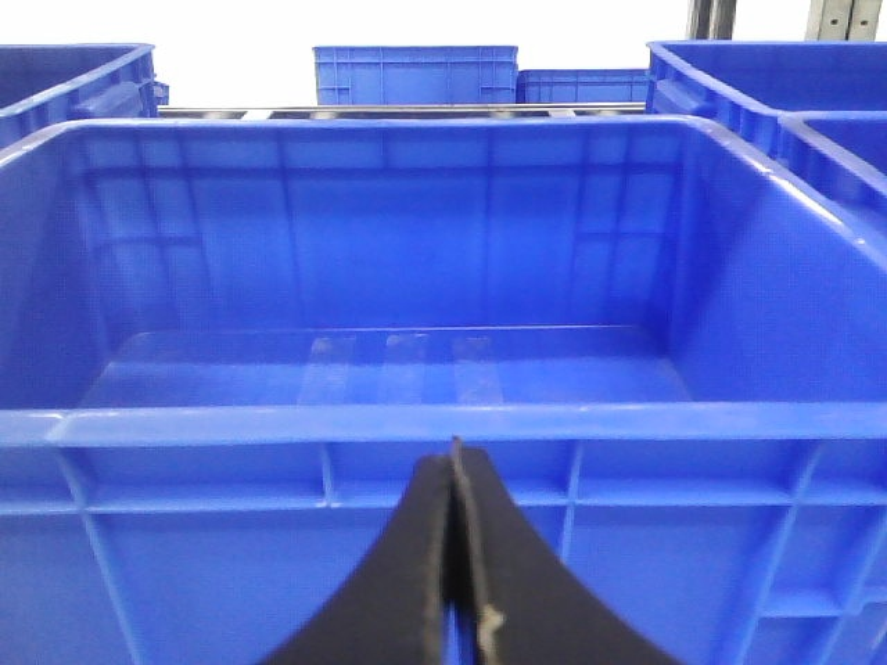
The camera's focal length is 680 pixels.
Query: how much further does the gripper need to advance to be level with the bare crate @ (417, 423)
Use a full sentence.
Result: The forward distance from the fingertips along the tool axis to the bare crate @ (417, 423) is 4.9 cm.
